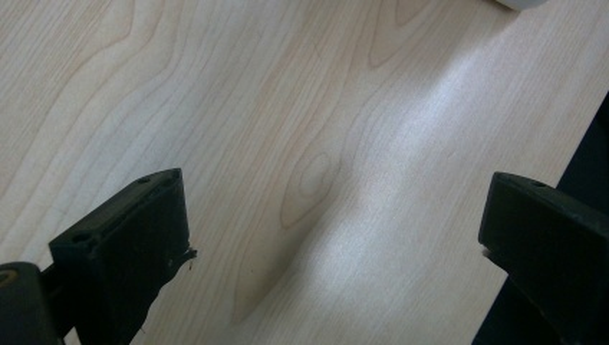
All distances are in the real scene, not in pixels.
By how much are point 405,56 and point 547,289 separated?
0.442 feet

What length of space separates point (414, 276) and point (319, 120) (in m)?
0.100

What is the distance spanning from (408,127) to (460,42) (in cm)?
5.7

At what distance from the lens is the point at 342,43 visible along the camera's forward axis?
0.169 m

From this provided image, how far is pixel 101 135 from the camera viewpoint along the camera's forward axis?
15.9 centimetres

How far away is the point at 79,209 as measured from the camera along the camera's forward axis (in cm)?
15.8

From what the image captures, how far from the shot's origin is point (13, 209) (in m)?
0.156

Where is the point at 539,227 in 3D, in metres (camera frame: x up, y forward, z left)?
(-0.013, 0.074, -0.056)

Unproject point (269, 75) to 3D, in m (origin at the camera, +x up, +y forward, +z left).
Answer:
(0.052, 0.165, 0.019)

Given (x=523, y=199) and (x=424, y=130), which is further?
(x=424, y=130)

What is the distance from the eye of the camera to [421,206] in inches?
6.74

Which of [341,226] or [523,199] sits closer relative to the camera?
[523,199]

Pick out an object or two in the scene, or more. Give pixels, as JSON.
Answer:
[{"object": "box", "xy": [519, 3]}]

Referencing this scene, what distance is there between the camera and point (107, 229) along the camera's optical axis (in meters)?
0.061

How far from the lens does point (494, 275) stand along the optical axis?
0.174m

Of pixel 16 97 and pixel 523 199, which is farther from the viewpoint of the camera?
pixel 16 97

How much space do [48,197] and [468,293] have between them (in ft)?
0.752

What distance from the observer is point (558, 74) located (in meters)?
0.178
